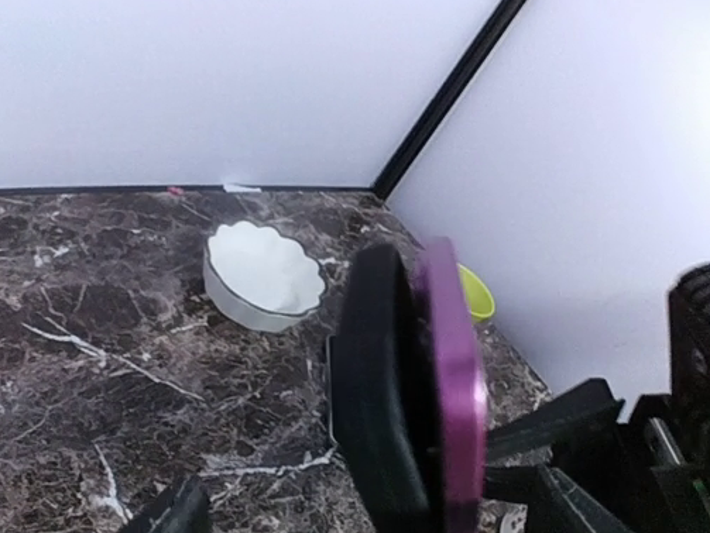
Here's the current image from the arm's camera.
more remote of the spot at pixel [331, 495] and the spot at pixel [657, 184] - the spot at pixel [657, 184]
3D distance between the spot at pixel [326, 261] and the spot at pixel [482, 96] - 0.438 meters
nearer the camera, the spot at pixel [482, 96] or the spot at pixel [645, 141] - the spot at pixel [645, 141]
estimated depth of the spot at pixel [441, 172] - 0.895 meters
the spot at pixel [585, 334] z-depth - 0.746 meters
